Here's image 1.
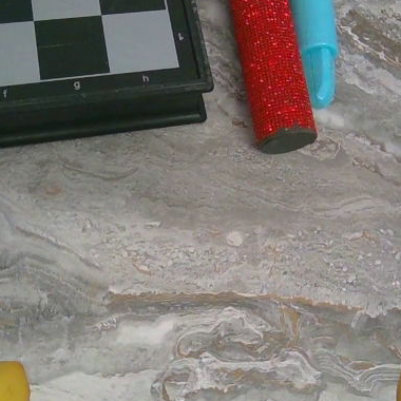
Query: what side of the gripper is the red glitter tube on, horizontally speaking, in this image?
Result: Right
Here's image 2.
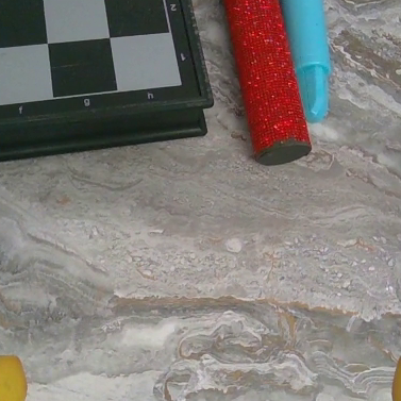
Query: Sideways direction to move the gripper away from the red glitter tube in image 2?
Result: Left
